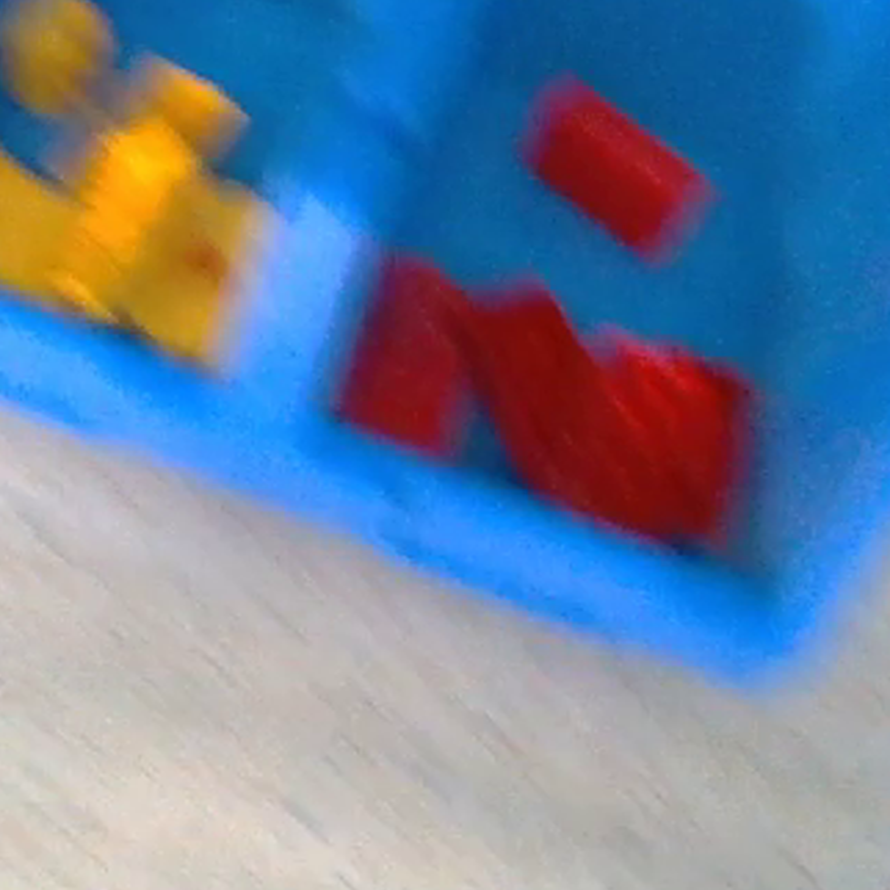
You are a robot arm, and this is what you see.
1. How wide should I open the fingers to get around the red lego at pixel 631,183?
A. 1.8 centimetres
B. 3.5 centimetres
B.
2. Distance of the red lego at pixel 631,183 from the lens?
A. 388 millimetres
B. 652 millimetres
A.
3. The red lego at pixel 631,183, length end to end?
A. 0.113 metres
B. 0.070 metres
B.
